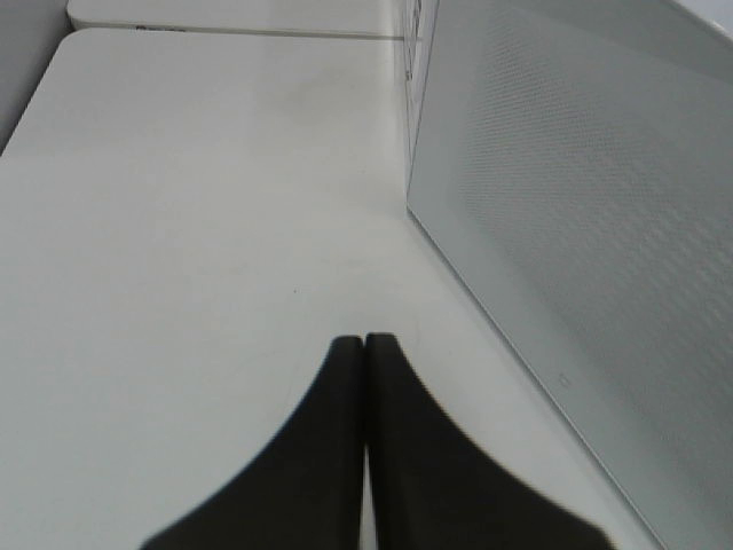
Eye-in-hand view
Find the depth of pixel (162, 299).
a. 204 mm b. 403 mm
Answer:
b
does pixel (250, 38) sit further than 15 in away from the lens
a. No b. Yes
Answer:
b
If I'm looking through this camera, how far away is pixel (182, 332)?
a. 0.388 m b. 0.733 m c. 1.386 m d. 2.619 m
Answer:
a
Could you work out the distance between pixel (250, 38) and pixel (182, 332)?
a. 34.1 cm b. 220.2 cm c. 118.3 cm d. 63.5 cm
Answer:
a
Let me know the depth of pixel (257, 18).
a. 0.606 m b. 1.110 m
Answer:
a
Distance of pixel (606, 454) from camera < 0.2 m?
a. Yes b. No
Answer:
b
